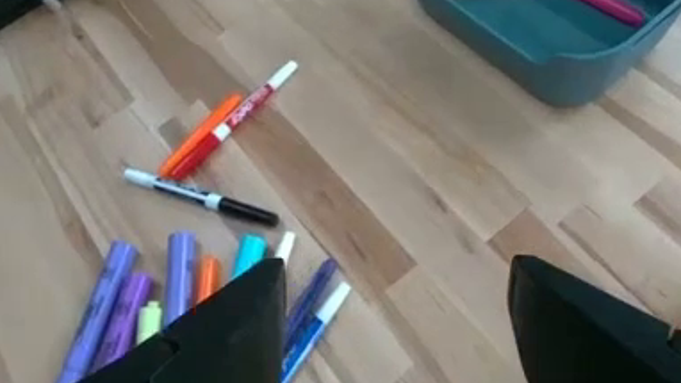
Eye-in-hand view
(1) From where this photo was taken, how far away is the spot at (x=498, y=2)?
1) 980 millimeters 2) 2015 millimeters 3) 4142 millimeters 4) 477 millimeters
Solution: 4
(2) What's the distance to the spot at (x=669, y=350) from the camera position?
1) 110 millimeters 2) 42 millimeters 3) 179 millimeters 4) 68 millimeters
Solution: 4
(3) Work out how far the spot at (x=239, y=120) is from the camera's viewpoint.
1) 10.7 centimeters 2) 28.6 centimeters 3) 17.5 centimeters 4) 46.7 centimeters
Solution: 4
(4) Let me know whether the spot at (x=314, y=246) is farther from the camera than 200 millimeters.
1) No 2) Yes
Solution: 2
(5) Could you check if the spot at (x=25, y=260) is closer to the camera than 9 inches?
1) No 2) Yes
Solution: 1
